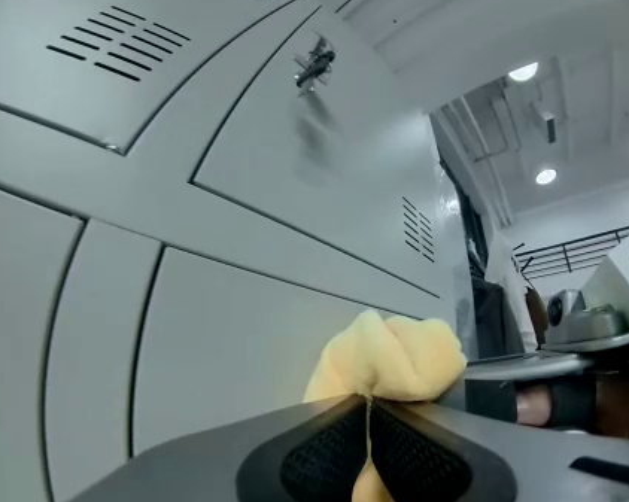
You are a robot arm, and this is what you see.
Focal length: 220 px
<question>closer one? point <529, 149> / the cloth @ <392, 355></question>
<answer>cloth @ <392, 355></answer>
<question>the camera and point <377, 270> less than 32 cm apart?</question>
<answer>Yes.</answer>
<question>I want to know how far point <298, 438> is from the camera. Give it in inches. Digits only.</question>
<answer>2.3</answer>
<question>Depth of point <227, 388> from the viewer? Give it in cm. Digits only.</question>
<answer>8.1</answer>
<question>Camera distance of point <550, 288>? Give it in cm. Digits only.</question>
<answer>334.0</answer>
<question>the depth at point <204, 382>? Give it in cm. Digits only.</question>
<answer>7.7</answer>
